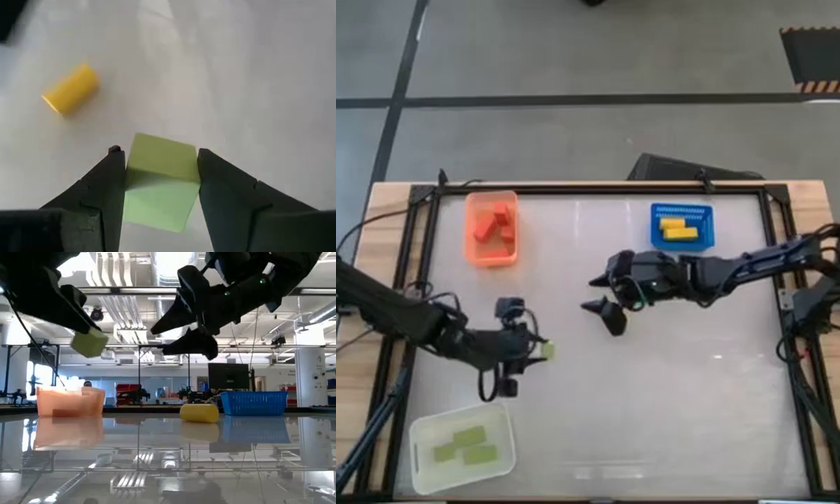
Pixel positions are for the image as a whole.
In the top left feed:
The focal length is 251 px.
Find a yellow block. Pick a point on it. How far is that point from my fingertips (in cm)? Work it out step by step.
Where the fingertips would meet: pixel (161, 159), depth: about 11.0 cm
Yellow block: pixel (70, 88), depth: about 30.0 cm
Forward = object depth - fingertip depth = 30.0 - 11.0 = 19.0 cm
Right of the fingertips: about -9.1 cm
Down from the fingertips: about -5.1 cm
Total distance = sqrt(forward^2 + right^2 + down^2) = sqrt(19.0^2 + (-9.1)^2 + (-5.1)^2) = 21.7 cm
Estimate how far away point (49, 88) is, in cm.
32.6
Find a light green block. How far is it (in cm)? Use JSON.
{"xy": [160, 177], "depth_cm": 9.6}
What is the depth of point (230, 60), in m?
0.287
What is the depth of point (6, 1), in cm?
13.7
